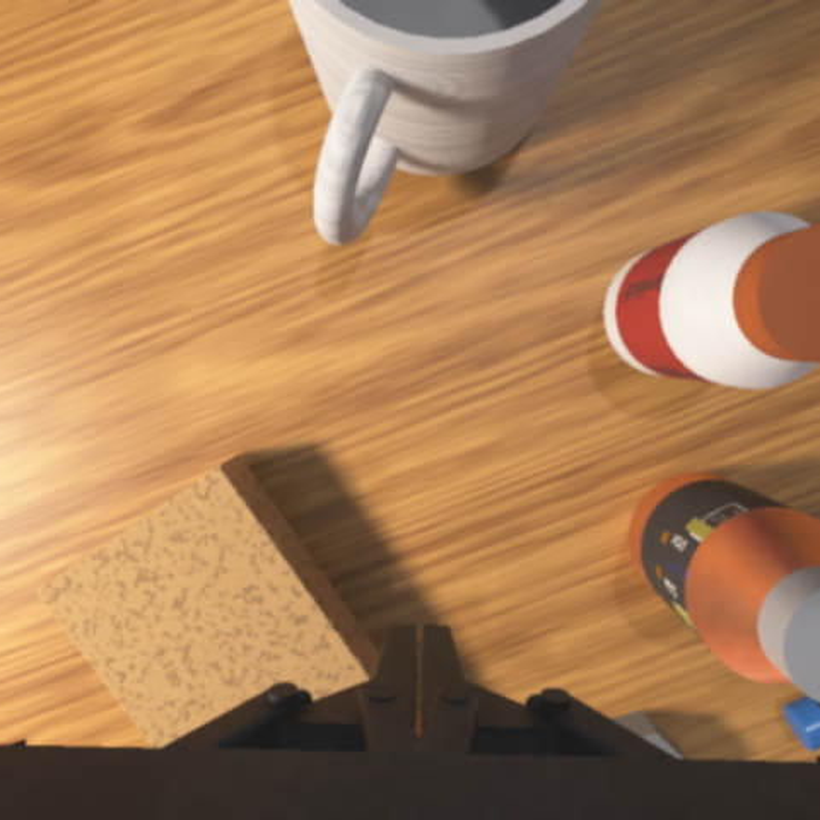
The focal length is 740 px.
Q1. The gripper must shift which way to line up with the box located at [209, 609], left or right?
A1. My answer: left.

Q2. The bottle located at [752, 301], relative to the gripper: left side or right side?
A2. right

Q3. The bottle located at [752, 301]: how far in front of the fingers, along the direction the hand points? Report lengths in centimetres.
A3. About 2.8 centimetres along the axis.

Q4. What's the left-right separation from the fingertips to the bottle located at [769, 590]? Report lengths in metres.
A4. Approximately 0.087 metres to the right.

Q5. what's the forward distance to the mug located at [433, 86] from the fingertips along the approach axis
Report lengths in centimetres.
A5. Estimated 3.8 centimetres.

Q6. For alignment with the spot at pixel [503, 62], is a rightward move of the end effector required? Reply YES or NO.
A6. YES

